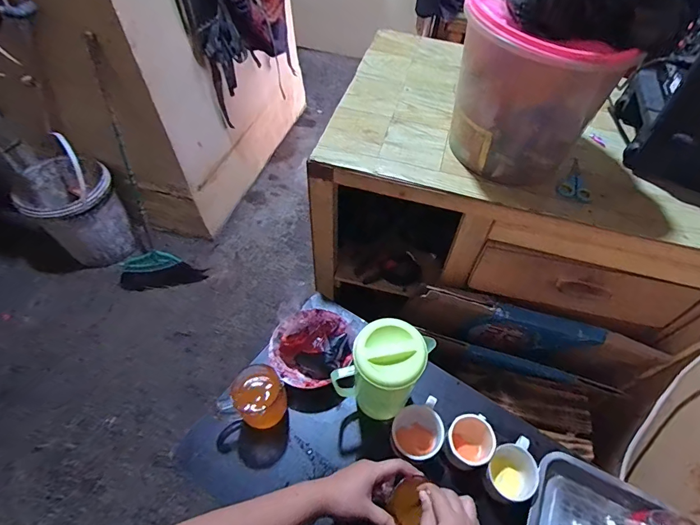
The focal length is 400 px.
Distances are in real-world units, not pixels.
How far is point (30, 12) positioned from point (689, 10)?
5.203ft

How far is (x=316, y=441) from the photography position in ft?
2.261

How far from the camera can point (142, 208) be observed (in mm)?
1530

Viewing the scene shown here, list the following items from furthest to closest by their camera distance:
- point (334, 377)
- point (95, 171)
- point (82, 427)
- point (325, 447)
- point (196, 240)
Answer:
point (196, 240) → point (95, 171) → point (82, 427) → point (325, 447) → point (334, 377)

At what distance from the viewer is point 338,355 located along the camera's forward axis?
719 mm

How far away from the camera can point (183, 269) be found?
1619 mm

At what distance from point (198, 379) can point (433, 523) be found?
44.05 inches

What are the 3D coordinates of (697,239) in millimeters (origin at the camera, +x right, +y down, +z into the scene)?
(560, -37, 582)

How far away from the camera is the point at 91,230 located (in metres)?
1.484

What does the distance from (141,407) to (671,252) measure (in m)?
1.490

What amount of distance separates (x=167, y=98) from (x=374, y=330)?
125.0 cm

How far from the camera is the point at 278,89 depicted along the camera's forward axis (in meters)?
1.852

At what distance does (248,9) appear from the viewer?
1.470 metres

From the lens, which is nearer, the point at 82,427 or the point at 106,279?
the point at 82,427

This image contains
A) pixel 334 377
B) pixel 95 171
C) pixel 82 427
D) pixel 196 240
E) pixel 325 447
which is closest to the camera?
pixel 334 377

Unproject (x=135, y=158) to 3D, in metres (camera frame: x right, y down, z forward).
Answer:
(-0.702, -0.345, 1.403)

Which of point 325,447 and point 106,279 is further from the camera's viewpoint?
point 106,279

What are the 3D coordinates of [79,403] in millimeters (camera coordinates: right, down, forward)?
(-844, 447, 1357)

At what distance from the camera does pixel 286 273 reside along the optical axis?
5.479 feet

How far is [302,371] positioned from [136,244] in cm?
118.3

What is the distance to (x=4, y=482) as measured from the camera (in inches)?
49.59

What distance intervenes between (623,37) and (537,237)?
0.311 m

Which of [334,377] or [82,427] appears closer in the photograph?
[334,377]
